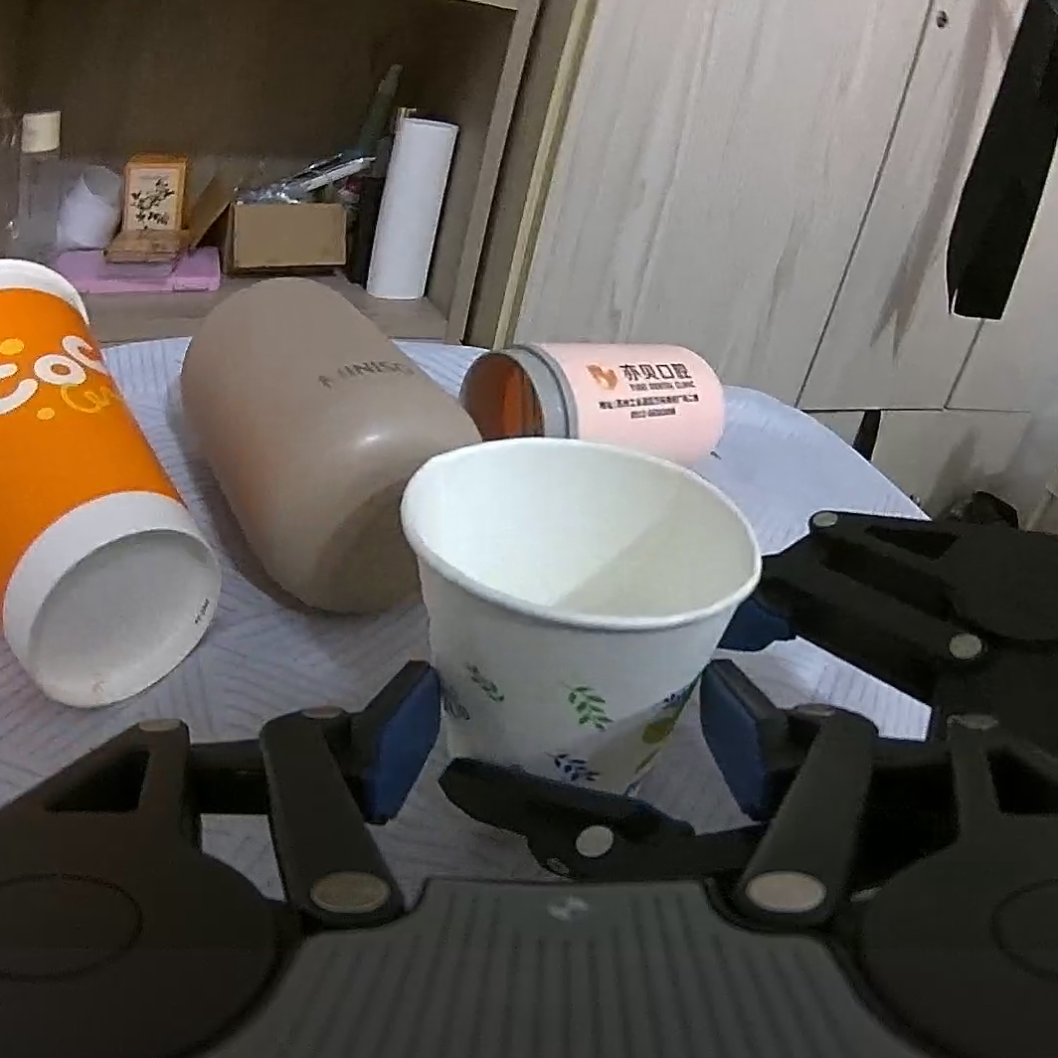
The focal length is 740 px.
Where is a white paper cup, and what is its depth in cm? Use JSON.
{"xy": [584, 575], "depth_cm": 17.2}
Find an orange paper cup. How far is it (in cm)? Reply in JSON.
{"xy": [48, 494], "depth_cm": 14.2}
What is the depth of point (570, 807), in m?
0.134
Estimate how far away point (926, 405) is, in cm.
100.1
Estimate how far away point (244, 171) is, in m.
0.727
